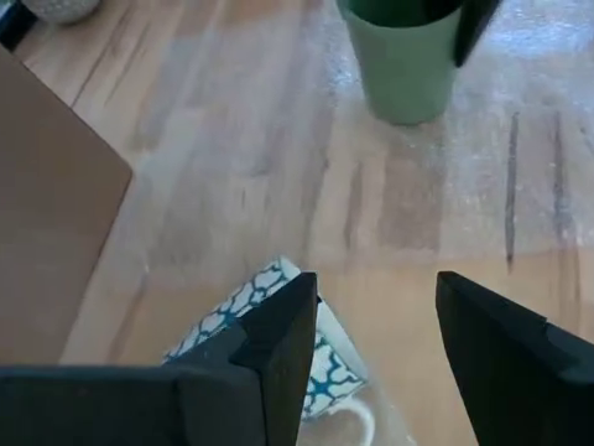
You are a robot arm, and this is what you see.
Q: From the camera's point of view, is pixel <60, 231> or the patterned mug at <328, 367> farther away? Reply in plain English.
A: I'd go with pixel <60, 231>.
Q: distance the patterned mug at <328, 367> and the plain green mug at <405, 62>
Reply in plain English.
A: They're about 20.9 centimeters apart.
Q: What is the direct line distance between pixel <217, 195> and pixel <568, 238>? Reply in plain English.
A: They're about 27.1 centimeters apart.
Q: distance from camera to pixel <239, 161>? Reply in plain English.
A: The depth is 36.1 centimeters.
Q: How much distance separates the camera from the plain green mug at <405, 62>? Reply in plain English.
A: Roughly 27.4 centimeters from the viewpoint.
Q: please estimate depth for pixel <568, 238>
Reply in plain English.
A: Looks like 25.7 centimeters.
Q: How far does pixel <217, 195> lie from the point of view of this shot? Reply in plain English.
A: About 34.9 centimeters from the camera.
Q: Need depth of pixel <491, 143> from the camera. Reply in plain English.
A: It's roughly 30.8 centimeters from the lens.
